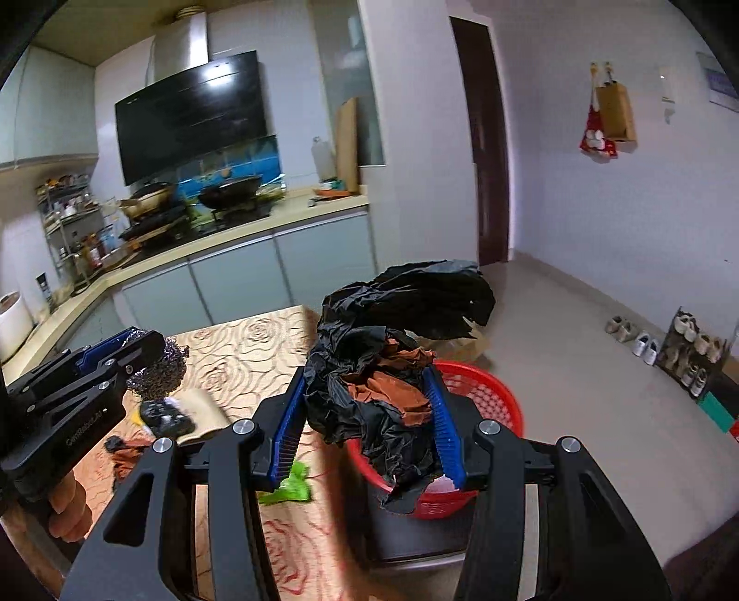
1. What distance separates the spot at pixel (491, 411) from the camera?
34.1 cm
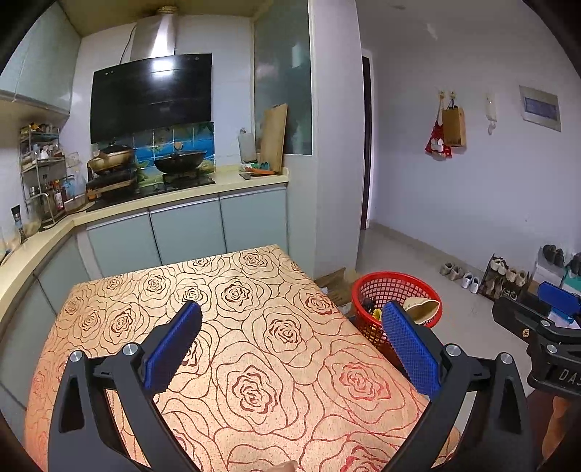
2. What distance separates the spot at pixel (233, 123) from the camera?
142.9 cm
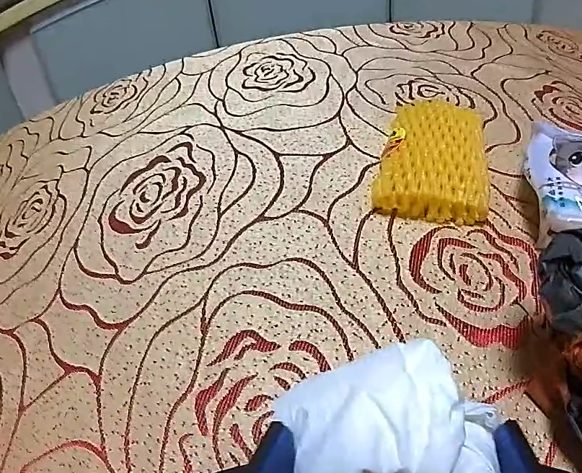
3. What distance separates the spot at pixel (207, 456) from the camera?
12.4 cm
